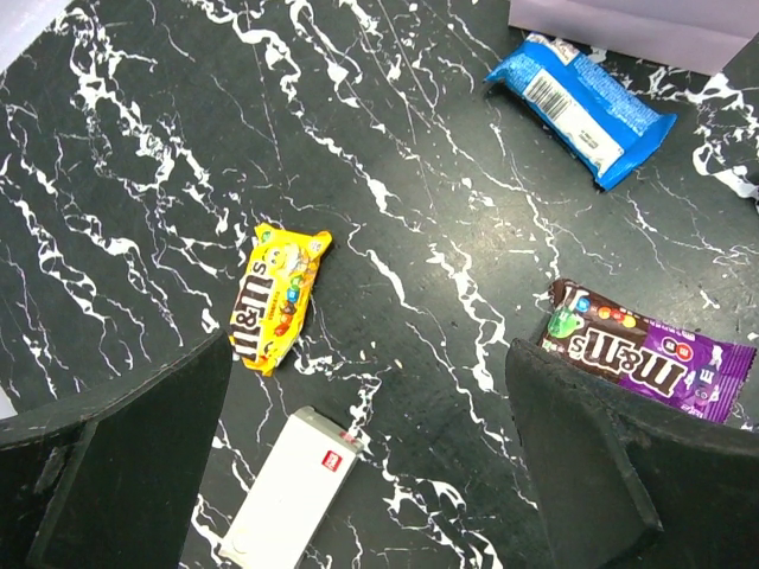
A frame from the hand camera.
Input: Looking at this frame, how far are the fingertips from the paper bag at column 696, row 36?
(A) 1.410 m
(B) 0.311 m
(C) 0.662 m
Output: B
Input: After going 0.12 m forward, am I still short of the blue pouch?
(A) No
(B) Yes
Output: B
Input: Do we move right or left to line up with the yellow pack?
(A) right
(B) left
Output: B
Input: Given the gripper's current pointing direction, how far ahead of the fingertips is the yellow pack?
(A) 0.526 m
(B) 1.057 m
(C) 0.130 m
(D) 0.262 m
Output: C
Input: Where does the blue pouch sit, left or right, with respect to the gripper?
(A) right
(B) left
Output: A
